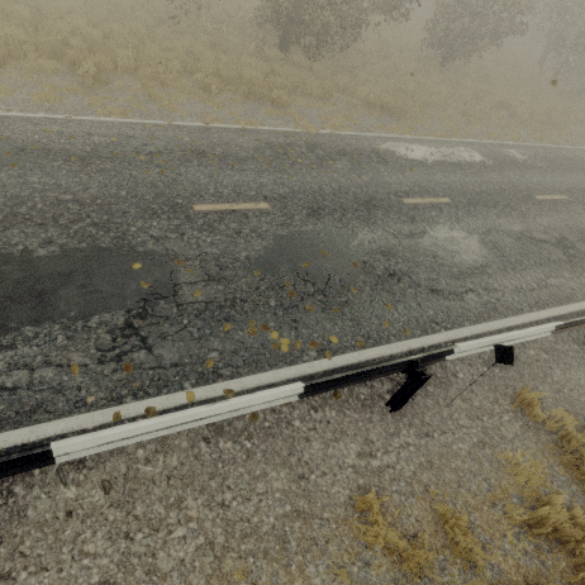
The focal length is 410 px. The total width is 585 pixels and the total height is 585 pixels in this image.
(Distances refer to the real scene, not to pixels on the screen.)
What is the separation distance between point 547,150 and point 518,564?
16119 mm

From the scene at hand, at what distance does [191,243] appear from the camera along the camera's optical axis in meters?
6.61

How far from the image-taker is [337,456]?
4973mm

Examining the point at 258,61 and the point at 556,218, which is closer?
the point at 556,218

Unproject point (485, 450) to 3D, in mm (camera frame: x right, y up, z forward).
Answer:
(2642, -2205, 5753)

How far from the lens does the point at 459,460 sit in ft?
18.0

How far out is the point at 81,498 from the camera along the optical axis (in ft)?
12.3

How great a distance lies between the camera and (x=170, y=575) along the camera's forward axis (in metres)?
3.55

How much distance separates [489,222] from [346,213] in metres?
3.97

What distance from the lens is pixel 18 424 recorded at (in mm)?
3897

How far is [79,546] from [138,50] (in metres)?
12.8

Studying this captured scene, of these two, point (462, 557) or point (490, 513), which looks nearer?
point (462, 557)

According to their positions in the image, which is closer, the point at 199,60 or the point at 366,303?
the point at 366,303

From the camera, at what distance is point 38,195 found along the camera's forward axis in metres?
6.33

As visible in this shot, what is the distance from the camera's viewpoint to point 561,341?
813 cm

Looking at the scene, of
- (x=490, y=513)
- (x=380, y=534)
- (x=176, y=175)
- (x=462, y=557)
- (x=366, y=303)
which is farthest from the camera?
(x=176, y=175)

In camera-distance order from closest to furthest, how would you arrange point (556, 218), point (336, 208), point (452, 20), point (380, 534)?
point (380, 534) → point (336, 208) → point (556, 218) → point (452, 20)

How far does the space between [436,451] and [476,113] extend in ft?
51.1

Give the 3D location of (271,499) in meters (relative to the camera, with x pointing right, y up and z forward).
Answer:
(-0.25, -2.31, 4.35)

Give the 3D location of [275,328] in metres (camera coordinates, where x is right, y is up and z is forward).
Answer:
(-0.28, -0.55, 5.91)

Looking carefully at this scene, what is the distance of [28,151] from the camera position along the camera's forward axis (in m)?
7.17

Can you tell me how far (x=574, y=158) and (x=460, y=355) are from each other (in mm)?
14353

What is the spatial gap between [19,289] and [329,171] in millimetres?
7176
